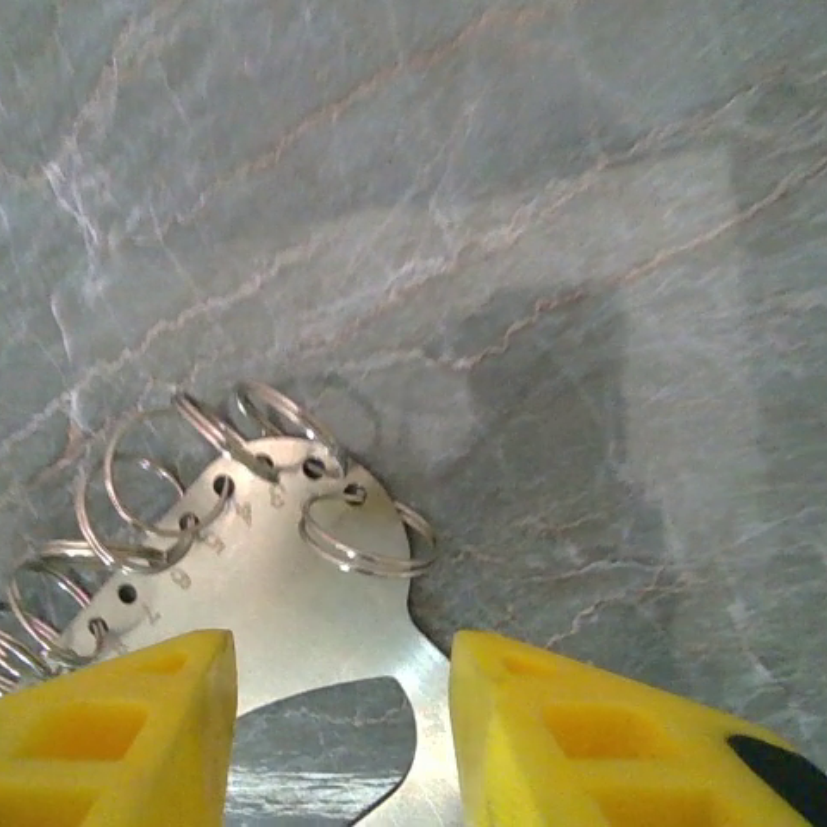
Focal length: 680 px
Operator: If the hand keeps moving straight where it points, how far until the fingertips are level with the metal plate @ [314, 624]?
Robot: 2.5 centimetres
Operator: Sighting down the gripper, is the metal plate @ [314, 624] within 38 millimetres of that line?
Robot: Yes
